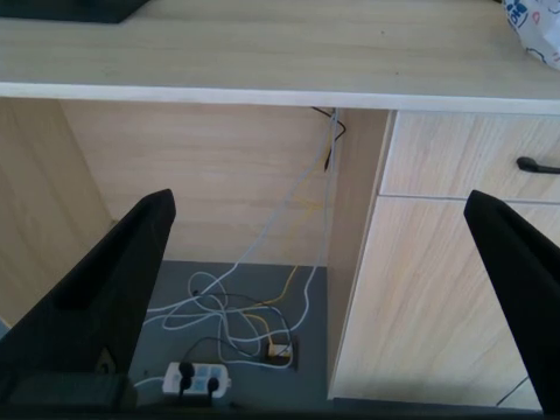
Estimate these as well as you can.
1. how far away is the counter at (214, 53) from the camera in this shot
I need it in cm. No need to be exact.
50 cm
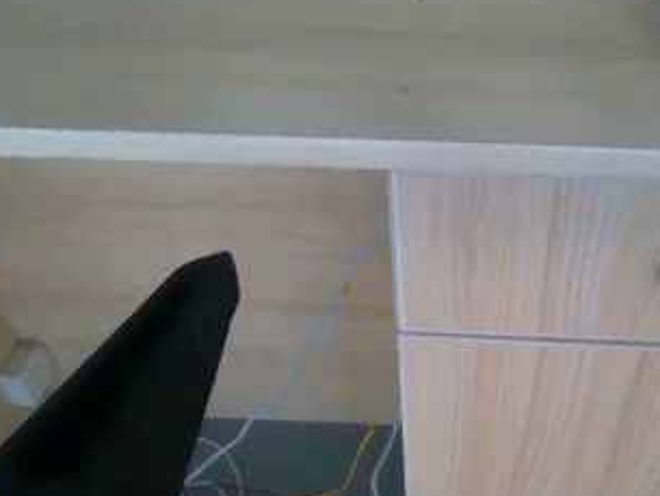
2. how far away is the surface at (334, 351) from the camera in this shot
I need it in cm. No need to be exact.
123 cm
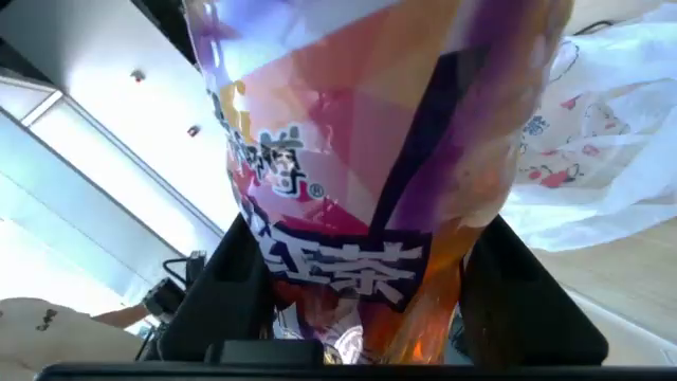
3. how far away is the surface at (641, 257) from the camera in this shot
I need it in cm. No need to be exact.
30 cm
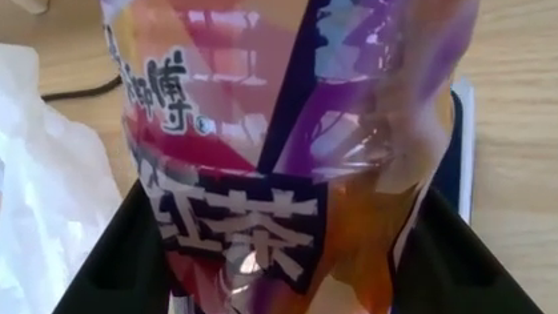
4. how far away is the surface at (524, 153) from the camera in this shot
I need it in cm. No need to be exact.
21 cm
